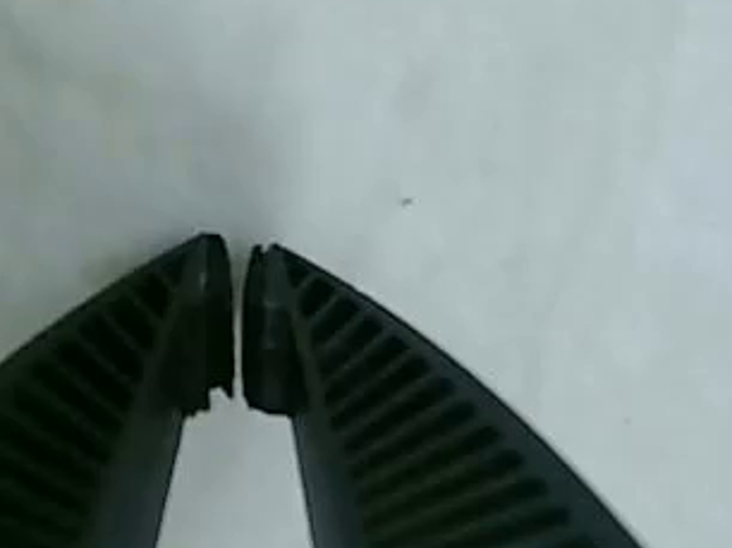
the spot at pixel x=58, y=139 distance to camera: 133 millimeters
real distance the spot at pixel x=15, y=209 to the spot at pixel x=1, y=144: 9 millimeters
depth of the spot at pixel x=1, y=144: 132 millimeters
